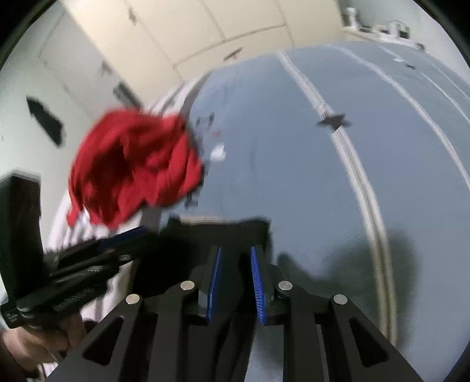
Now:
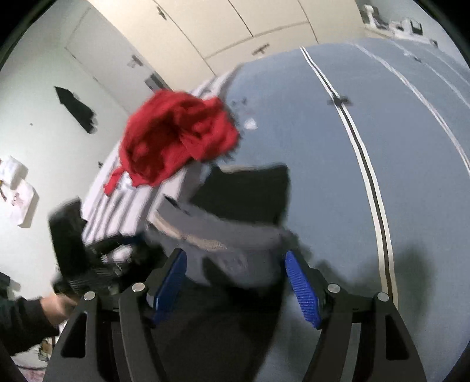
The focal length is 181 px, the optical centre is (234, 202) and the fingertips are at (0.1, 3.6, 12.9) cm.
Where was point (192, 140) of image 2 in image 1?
[146, 178]
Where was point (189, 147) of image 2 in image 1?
[143, 187]
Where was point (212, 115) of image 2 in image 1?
[169, 143]
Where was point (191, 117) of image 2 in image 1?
[143, 148]
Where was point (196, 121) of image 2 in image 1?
[149, 153]
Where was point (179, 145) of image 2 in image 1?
[132, 183]
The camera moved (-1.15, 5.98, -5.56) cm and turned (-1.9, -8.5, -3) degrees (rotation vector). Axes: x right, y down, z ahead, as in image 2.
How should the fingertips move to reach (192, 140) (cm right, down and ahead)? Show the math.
In image 1: (146, 178)
Lens distortion: small
Corrected for the turn = (146, 178) rotated by (1.9, 8.5, 3) degrees = (178, 170)
Parallax in y = 170 - 140 = 30 px
Pixels from centre = 170 - 202 = -32 px
Depth = (focal length × move down - pixels from centre × move ahead) / parallax = (181 × 5.98 - (-32) × (-5.56)) / 30 = (1082.38 - 177.92) / 30 = 904.46 / 30 = 30.1 cm
Right of the camera ≈ -7.4 cm
Down from the camera ≈ -11.0 cm
Offset = (right, down, depth) - fingertips = (-7.4, -11.0, 30.1) - (0.1, 3.6, 12.9) = (-7.5, -14.6, 17.2) cm
Is that point where the fingertips would close? no
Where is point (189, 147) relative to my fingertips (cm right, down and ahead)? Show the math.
In image 1: (143, 187)
Lens distortion: small
Corrected for the turn = (143, 187) rotated by (1.9, 8.5, 3) degrees = (175, 178)
Parallax in y = 178 - 147 = 31 px
Pixels from centre = 178 - 202 = -24 px
Depth = (focal length × move down - pixels from centre × move ahead) / parallax = (181 × 5.98 - (-24) × (-5.56)) / 31 = (1082.38 - 133.44) / 31 = 948.94 / 31 = 30.6 cm
Right of the camera ≈ -8.0 cm
Down from the camera ≈ -9.8 cm
Offset = (right, down, depth) - fingertips = (-8.0, -9.8, 30.6) - (0.1, 3.6, 12.9) = (-8.1, -13.4, 17.7) cm
Is that point where the fingertips would close? no
